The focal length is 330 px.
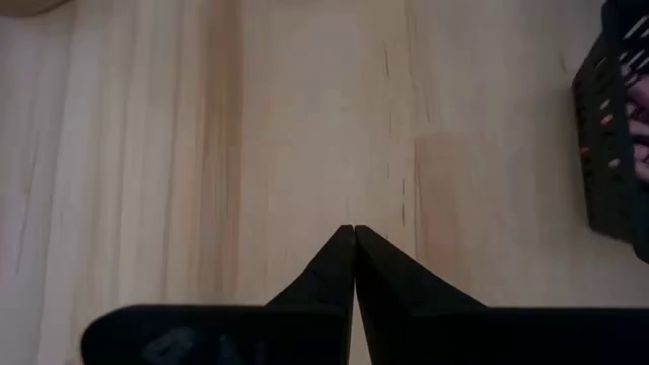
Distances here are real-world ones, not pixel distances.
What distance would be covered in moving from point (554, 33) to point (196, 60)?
231 millimetres

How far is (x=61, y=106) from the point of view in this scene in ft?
0.807

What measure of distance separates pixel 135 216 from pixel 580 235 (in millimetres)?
268

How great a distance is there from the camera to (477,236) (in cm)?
18.2

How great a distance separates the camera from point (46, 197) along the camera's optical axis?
234 mm

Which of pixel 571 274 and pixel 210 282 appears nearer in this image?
pixel 571 274

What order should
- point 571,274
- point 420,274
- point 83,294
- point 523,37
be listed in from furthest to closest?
point 83,294, point 523,37, point 571,274, point 420,274

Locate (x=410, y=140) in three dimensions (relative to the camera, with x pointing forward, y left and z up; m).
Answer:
(0.197, -0.050, 0.027)

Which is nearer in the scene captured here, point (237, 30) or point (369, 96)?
point (369, 96)

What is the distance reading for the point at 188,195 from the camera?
21.5 cm

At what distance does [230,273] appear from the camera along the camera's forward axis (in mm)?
202

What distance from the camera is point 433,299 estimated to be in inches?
2.37

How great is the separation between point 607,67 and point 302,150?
0.155 meters

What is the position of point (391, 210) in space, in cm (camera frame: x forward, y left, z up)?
(19.2, -3.8, -1.4)

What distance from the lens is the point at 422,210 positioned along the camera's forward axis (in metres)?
0.189

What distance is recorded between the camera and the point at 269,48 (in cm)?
22.4

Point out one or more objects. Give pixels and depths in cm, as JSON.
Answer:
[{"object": "black tray", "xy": [614, 132], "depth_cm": 13.7}]

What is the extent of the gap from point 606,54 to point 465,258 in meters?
0.114
